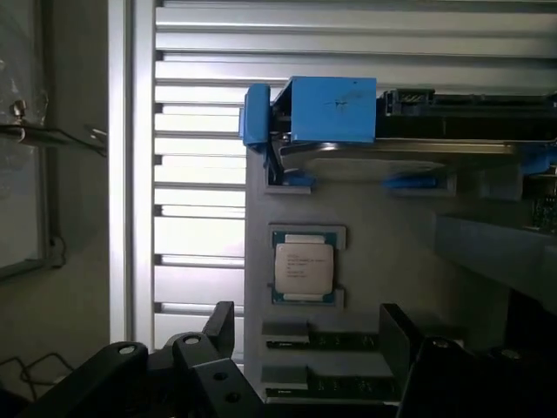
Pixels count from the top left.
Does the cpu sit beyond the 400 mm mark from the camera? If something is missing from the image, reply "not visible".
no
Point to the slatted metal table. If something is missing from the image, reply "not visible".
x=199, y=235
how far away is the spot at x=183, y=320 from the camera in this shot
Its depth is about 277 mm.
